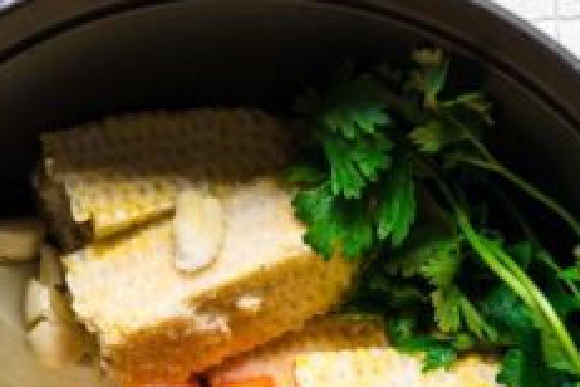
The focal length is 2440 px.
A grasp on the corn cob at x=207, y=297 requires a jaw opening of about 4.5 centimeters.
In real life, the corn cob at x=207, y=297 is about 7.9 centimeters long.
